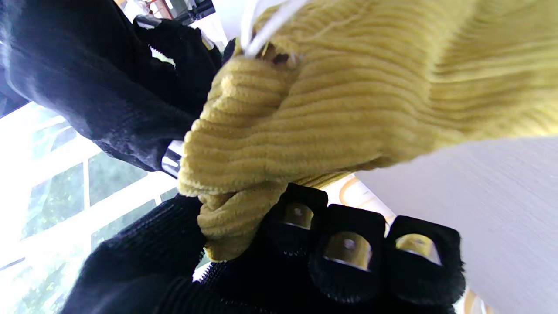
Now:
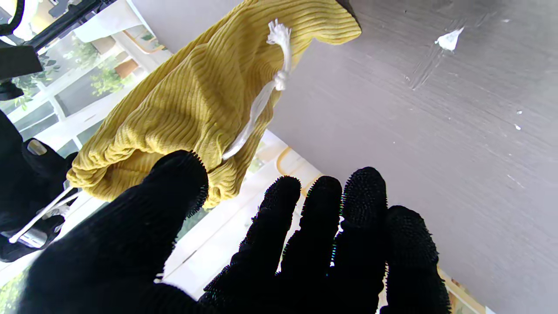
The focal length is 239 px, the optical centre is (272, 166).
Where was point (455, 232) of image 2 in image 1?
out of view
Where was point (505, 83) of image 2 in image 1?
out of view
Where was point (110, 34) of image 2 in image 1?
hidden
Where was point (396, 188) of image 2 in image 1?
[526, 257]
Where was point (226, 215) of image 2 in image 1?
hidden
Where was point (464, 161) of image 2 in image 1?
out of view
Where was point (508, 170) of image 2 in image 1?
out of view
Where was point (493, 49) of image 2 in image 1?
out of view
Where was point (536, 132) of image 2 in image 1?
out of view
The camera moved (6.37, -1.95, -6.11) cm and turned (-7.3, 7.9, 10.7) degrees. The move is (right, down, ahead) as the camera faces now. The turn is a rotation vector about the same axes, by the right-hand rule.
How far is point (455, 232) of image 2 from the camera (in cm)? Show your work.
Match in image 1: out of view, so can't triangulate
Estimated depth ≈ 32.5 cm
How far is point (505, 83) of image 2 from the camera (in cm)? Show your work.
Match in image 1: out of view, so can't triangulate
Estimated depth ≈ 15.5 cm
